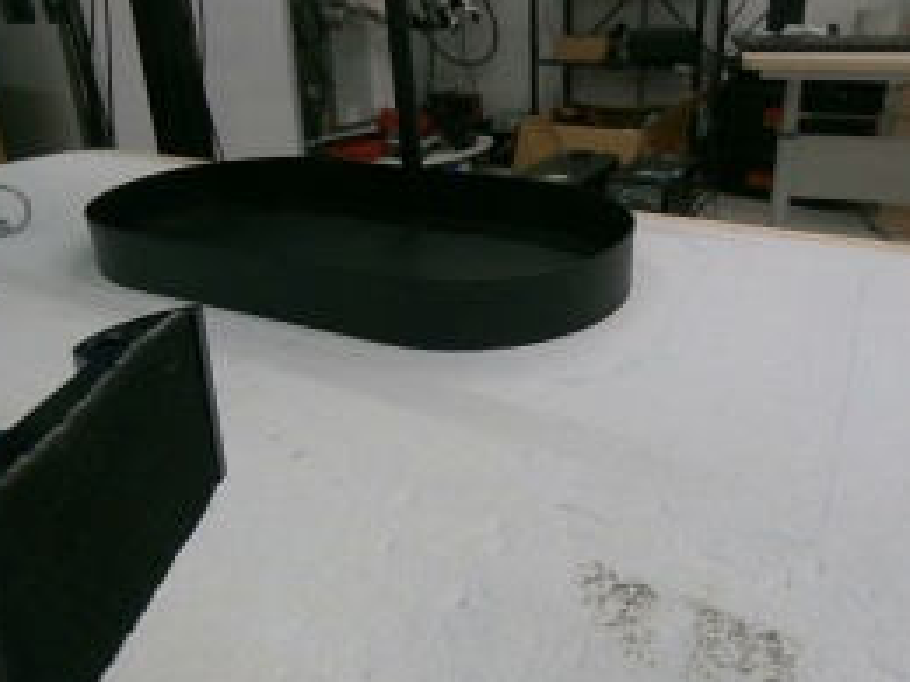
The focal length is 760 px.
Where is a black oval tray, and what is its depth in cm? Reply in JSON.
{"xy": [390, 278], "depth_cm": 29.3}
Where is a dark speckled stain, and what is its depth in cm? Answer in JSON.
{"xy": [729, 655], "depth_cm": 16.2}
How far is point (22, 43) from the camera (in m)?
2.101
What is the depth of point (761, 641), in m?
0.165
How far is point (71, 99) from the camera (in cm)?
210.5
